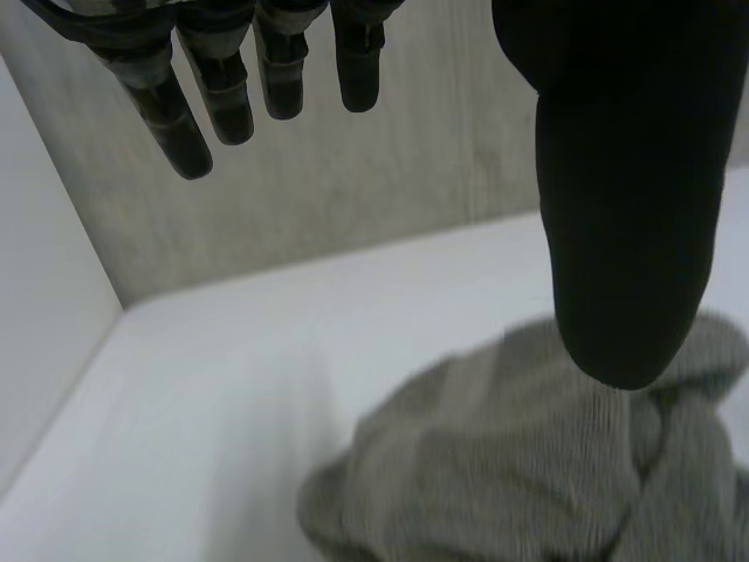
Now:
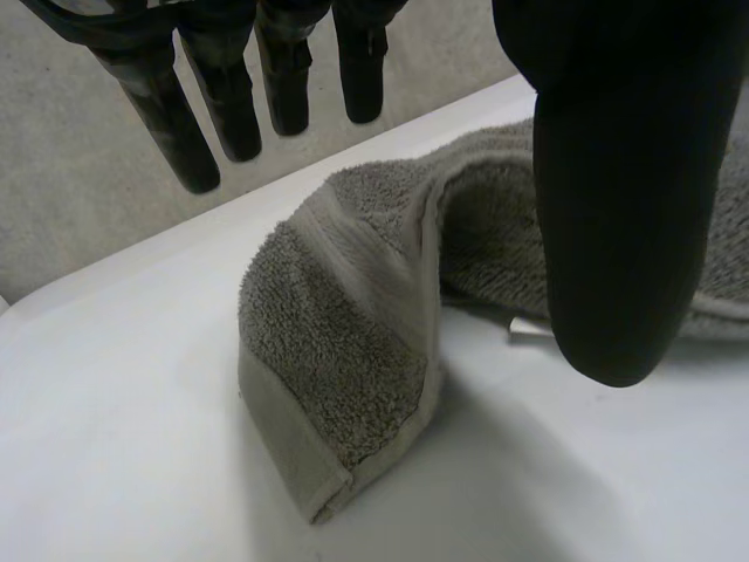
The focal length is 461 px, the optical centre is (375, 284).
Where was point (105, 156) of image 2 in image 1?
[228, 204]
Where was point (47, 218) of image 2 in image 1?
[169, 244]
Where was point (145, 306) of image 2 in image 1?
[247, 361]
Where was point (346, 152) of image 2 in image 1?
[428, 240]
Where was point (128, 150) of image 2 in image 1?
[247, 203]
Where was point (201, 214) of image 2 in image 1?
[294, 268]
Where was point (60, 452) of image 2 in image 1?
[183, 488]
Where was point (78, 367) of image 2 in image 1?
[193, 407]
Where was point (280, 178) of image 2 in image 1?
[366, 249]
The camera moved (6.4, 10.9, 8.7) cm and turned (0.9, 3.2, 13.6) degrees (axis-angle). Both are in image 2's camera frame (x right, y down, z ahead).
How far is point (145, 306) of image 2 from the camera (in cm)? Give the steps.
In image 1: (247, 361)
Lens distortion: small
With the camera's turn undone = (247, 361) rotated by (-0.9, -3.2, -13.6) degrees = (242, 401)
Shift in x = 242 - 145 = 97 px
Pixels from centre = 242 - 375 = -133 px
Depth = (focal length · move right - pixels from centre · move ahead) / shift = (461 · 6.4 - (-133) · 8.7) / 97 = (2950.4 - (-1157.1)) / 97 = 4107.5 / 97 = 42.3 cm
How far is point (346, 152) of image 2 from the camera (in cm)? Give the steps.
In image 1: (428, 240)
Lens distortion: small
With the camera's turn undone = (428, 240) rotated by (-0.9, -3.2, -13.6) degrees = (391, 239)
Shift in y = 239 - 152 = 87 px
Pixels from centre = 239 - 284 = -45 px
Depth = (focal length · move down - pixels from centre · move ahead) / shift = (461 · 10.9 - (-45) · 8.7) / 87 = (5024.9 - (-391.5)) / 87 = 5416.4 / 87 = 62.3 cm
